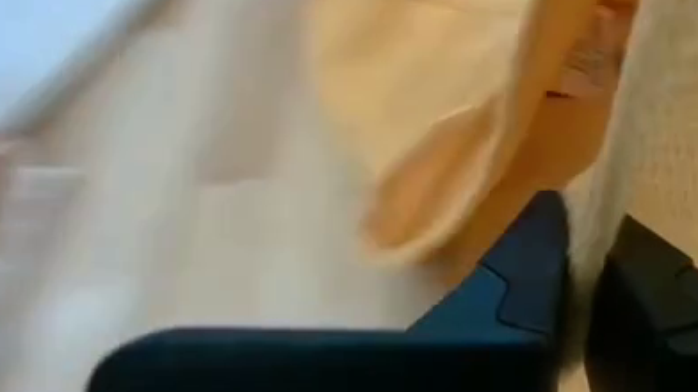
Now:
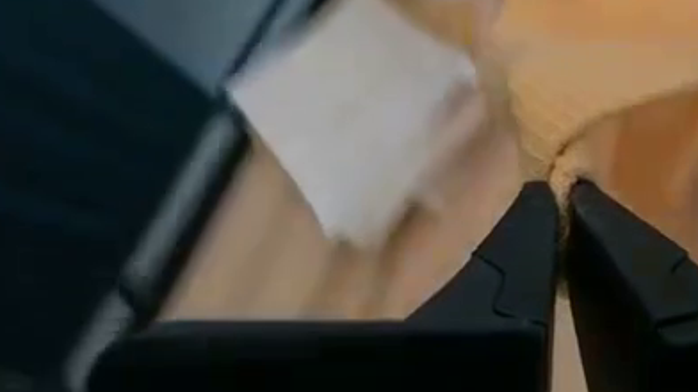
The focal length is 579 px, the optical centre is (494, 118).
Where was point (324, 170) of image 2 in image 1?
out of view
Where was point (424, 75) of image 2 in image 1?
out of view
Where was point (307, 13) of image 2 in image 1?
out of view
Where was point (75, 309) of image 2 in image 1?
out of view
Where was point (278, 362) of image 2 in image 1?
on the gripper
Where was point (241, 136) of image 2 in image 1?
out of view
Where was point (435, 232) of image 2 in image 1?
out of view
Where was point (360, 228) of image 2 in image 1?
out of view
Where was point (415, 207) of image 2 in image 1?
out of view
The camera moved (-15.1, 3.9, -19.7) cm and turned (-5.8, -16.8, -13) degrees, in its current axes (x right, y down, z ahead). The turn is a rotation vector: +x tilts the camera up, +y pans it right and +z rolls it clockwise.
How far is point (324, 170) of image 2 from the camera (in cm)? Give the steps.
In image 1: out of view, so can't triangulate
Depth by eye ≈ 47.4 cm
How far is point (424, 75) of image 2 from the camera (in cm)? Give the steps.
In image 1: out of view, so can't triangulate
Depth by eye ≈ 48.4 cm
